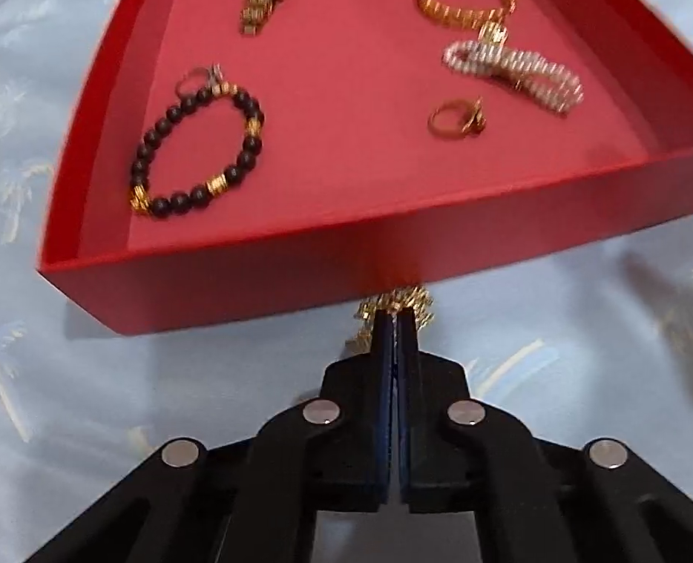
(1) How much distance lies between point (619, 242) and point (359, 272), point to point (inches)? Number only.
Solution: 3.9
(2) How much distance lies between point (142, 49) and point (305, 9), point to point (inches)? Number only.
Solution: 3.7
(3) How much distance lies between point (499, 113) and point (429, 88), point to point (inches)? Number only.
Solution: 1.3
